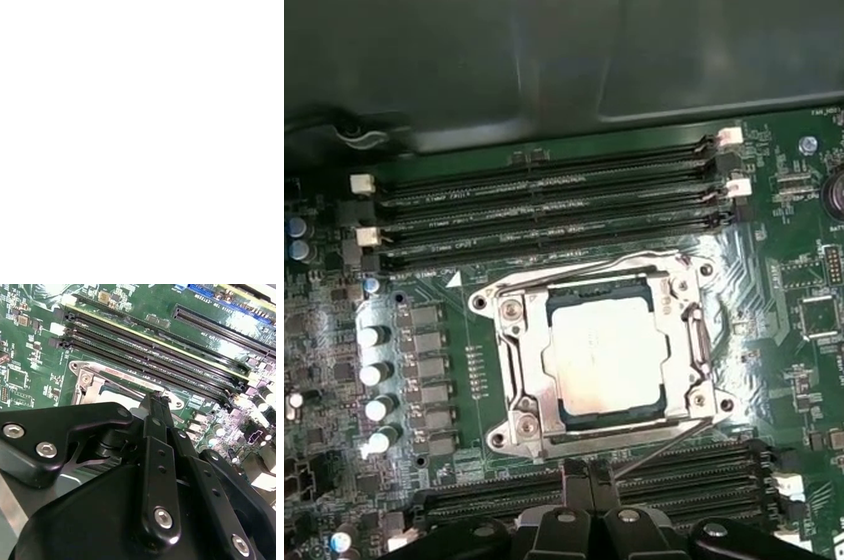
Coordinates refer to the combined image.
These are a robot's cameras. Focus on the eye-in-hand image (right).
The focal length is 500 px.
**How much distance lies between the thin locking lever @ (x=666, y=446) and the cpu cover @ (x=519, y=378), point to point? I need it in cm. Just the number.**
6.5

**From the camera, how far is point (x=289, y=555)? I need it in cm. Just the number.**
18.8

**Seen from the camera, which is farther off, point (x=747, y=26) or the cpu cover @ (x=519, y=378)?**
cpu cover @ (x=519, y=378)

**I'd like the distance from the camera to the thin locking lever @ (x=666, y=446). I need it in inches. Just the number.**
7.9

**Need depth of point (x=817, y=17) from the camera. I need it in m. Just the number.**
0.144

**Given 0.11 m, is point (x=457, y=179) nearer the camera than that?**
Nope

